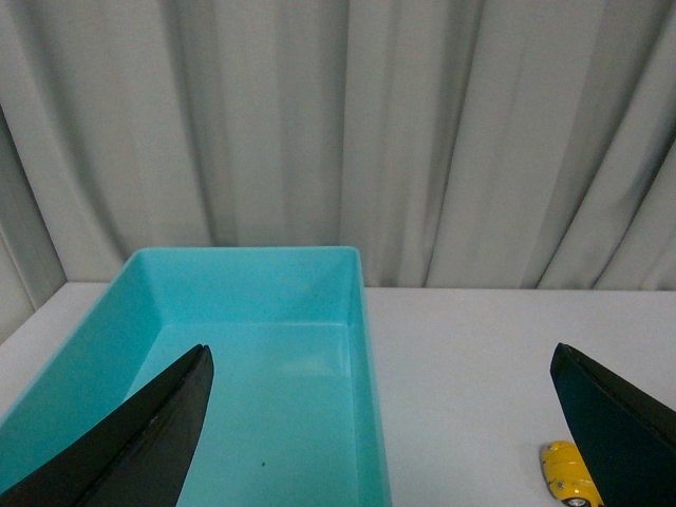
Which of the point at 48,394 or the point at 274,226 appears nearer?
the point at 48,394

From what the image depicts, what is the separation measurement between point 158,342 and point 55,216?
0.207 metres

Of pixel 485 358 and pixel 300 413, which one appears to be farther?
pixel 485 358

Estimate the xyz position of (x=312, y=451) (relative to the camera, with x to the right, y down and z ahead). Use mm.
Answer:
(-22, 163, 356)

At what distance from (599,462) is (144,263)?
1.498 feet

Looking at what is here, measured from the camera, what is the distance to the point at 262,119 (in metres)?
0.443

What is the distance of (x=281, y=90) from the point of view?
427 mm

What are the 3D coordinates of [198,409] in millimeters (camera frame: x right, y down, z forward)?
(-30, 32, 91)

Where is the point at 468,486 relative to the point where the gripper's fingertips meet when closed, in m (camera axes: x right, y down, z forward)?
(0.097, 0.162, 0.237)

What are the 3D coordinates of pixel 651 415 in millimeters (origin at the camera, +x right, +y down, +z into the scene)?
(56, 28, 75)

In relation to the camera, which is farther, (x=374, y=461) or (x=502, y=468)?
(x=502, y=468)

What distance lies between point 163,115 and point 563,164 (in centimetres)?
43.9

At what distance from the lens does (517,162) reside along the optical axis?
0.458 metres

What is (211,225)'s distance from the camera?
1.702ft

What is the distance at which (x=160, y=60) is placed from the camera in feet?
1.336

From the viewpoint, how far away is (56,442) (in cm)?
31.2

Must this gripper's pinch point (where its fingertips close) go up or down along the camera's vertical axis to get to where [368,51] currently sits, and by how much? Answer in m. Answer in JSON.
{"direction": "up", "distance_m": 0.221}

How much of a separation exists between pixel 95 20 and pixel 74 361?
12.59 inches

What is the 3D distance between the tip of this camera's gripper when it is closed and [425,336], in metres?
0.404

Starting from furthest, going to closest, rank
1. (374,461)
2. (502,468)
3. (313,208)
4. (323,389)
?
(313,208), (323,389), (502,468), (374,461)

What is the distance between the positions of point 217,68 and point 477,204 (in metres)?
0.320

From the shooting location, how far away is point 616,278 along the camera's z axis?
1.833 feet

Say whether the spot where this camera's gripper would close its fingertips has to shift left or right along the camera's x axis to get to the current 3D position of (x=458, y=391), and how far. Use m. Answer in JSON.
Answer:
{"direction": "right", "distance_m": 0.113}

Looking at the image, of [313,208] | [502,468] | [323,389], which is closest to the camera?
[502,468]

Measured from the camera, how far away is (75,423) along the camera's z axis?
333 millimetres

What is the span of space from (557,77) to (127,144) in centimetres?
45.4

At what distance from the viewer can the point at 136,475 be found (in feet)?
0.228
